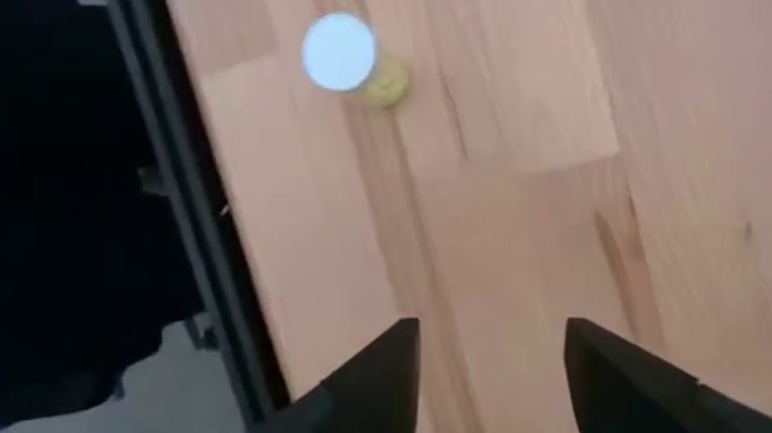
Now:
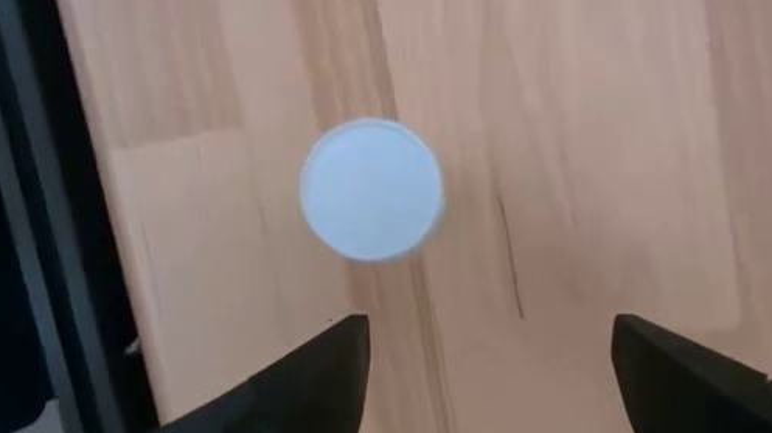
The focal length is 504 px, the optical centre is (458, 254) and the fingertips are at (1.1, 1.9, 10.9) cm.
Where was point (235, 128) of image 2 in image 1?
[274, 51]
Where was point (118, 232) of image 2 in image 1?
[217, 154]
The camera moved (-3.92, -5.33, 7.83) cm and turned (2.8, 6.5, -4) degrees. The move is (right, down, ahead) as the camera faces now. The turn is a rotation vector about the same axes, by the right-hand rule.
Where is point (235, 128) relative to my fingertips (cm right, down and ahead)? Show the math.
Same point in image 1: (274, 51)
Lens distortion: small
Corrected for the turn = (274, 51) rotated by (-2.8, -6.5, 4) degrees = (225, 56)
Shift in y = 56 - 128 = -72 px
Pixels from centre = 56 - 254 = -198 px
Depth = (focal length * move down - pixels from centre * move ahead) / shift = (504 * (-5.33) - (-198) * 7.83) / (-72) = (-2686.32 - (-1550.34)) / (-72) = -1135.98 / (-72) = 15.8 cm
Right of the camera = (x - centre x) * depth / focal length = (235 - 458) * 15.8 / 504 = -7.0 cm
Down from the camera = (y - centre y) * depth / focal length = (128 - 254) * 15.8 / 504 = -4.0 cm
From the fingertips = (right, down, depth) - fingertips = (-7.0, -4.0, 15.8) - (1.1, 1.9, 10.9) = (-8.1, -5.9, 4.9) cm
Between the fingers? no
